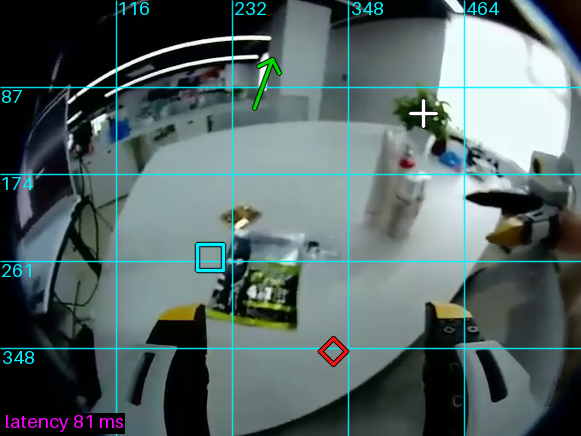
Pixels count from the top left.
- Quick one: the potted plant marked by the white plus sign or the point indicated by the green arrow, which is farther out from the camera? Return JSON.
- {"value": "point indicated by the green arrow"}
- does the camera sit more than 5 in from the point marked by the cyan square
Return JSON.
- {"value": true}
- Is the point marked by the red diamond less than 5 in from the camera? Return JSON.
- {"value": false}
